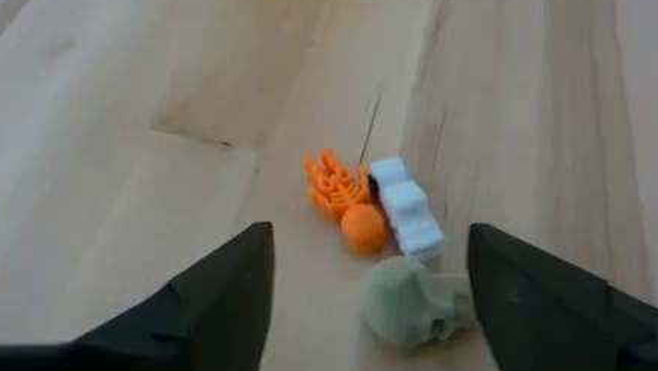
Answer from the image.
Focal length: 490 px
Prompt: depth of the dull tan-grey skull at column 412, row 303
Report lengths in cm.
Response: 12.7 centimeters

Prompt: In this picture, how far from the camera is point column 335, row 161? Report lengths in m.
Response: 0.151 meters

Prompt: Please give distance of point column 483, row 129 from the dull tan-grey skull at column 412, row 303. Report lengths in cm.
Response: 6.9 centimeters

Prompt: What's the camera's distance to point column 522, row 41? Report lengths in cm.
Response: 18.1 centimeters

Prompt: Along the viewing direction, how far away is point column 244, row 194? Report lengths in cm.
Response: 15.9 centimeters

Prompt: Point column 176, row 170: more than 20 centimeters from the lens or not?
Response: no

